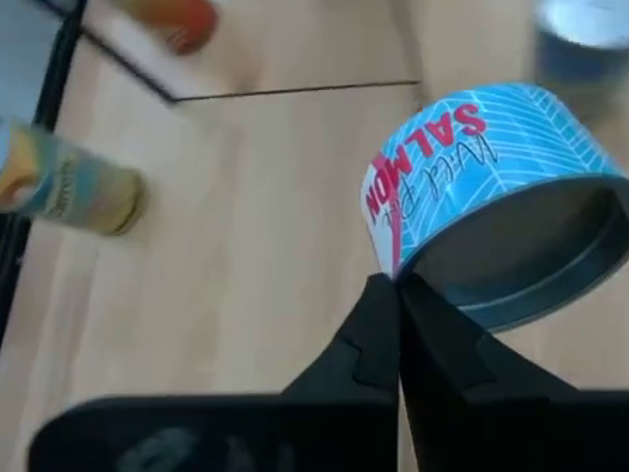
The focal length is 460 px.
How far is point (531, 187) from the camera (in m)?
0.087
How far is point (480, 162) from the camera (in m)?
0.093
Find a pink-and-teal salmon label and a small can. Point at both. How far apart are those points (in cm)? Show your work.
Pink-and-teal salmon label: at (497, 141), depth: about 9.5 cm
Small can: at (605, 7), depth: about 23.5 cm
Difference across the image: about 13.8 cm
Depth difference = 23.5 - 9.5 = 14.0 cm
Straight-line distance = sqrt(difference across the image^2 + depth difference^2) = sqrt(13.8^2 + 14.0^2) = 19.7 cm
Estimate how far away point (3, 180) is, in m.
0.303
